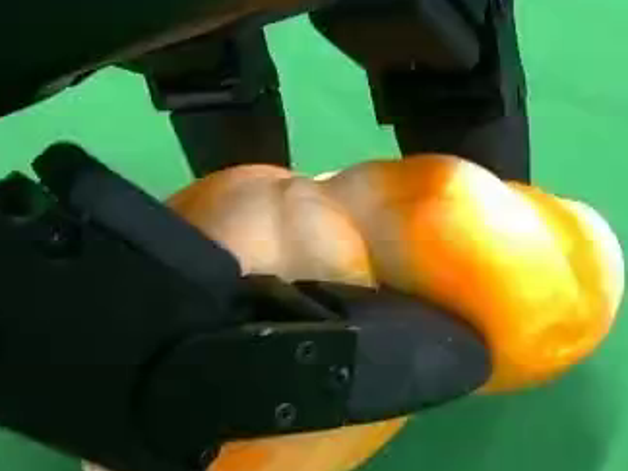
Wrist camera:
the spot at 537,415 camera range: 166 mm
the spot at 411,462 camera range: 159 mm
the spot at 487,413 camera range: 167 mm
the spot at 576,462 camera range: 156 mm
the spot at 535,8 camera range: 313 mm
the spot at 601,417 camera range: 164 mm
